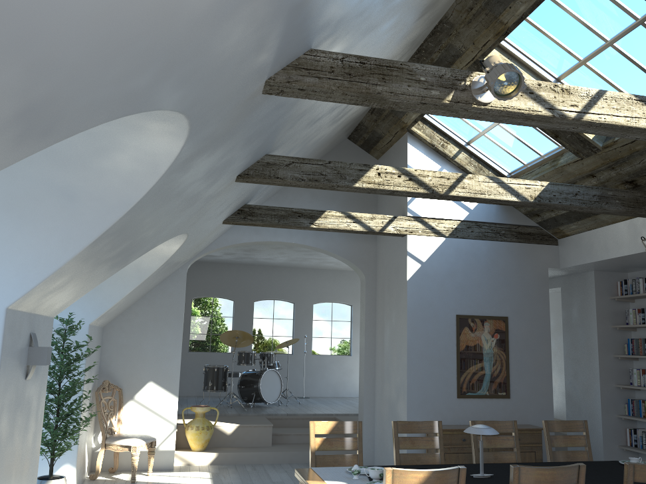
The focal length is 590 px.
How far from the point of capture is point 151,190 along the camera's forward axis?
361cm

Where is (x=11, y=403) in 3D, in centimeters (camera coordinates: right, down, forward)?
(-201, 105, 382)

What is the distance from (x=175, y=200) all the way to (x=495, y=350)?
4.97 m

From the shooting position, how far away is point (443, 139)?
7.84 meters

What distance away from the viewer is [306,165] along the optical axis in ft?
17.6

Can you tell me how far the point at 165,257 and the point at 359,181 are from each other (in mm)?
2514

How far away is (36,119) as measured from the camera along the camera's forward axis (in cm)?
189

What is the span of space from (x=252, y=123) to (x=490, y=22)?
108 inches

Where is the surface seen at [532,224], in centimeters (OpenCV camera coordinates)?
(286, -24, 804)

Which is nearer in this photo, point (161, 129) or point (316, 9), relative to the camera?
point (316, 9)

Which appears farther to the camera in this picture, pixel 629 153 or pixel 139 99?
pixel 629 153

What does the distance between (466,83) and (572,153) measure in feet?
10.8

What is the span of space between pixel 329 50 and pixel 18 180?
2023mm

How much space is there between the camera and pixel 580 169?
6505 millimetres

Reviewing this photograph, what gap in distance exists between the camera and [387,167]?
556 centimetres

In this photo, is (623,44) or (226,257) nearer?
(623,44)

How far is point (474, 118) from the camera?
12.4 feet

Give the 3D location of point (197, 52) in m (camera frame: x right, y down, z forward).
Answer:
(-0.49, -0.75, 2.32)

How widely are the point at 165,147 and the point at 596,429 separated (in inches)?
281

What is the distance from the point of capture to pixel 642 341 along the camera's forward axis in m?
7.65

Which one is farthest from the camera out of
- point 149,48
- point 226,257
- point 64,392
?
point 226,257

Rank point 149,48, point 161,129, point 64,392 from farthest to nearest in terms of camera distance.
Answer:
1. point 64,392
2. point 161,129
3. point 149,48

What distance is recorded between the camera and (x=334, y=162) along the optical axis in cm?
545
